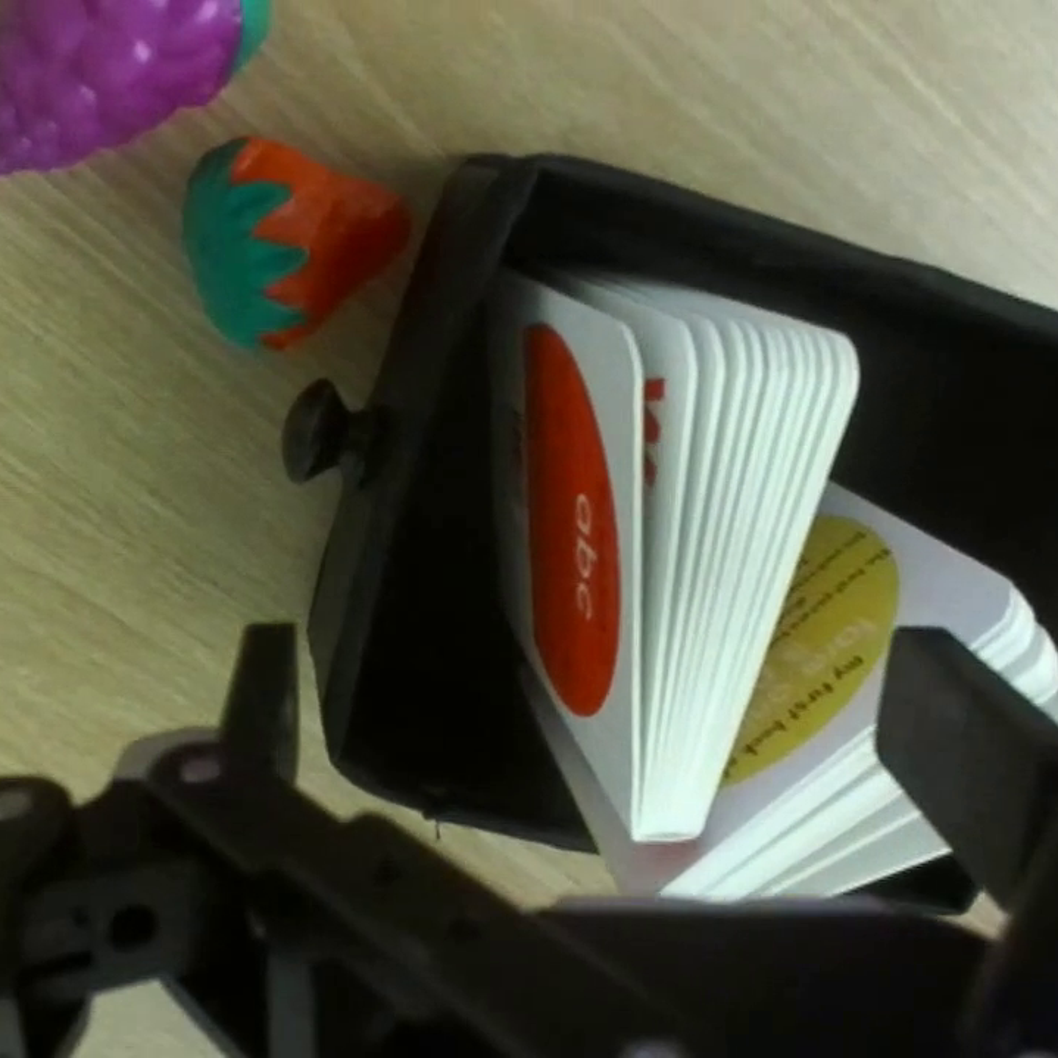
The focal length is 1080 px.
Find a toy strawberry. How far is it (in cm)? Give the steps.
Pixel: (328, 242)
Endpoints: (239, 345), (318, 162)
Size in pixels = √((318 − 239)² + (345 − 162)²) = 199 px
Physical size ≈ 4.2 cm
Depth = focal length × physical size ÷ size in pixels = 1080 × 4.2 ÷ 199 = 22.8 cm
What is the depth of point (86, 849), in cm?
11.0
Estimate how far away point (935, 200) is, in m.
0.27
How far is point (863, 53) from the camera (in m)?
0.26
